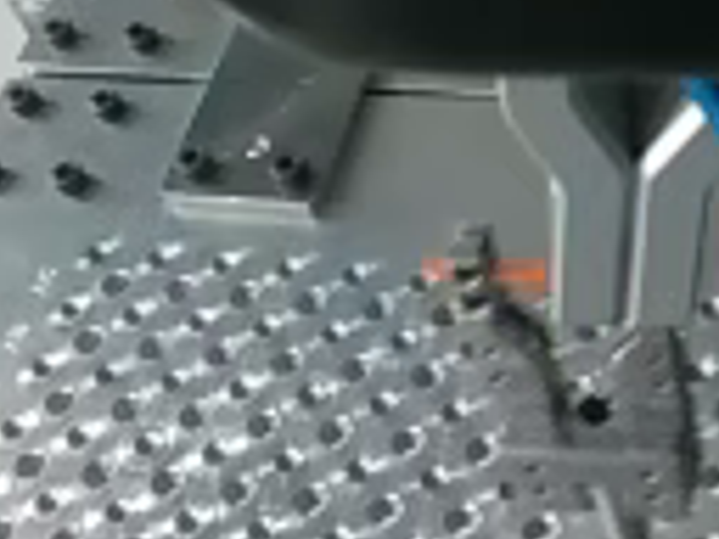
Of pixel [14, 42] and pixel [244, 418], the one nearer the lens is pixel [244, 418].
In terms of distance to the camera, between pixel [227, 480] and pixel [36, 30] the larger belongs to pixel [36, 30].
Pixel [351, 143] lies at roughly 50.4 cm from the camera.
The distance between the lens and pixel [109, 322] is 48.4 cm.
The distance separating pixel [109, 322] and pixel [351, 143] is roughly 8.7 cm.
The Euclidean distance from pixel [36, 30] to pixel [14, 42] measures 114.6 cm.
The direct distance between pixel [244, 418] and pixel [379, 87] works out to 12.0 cm.
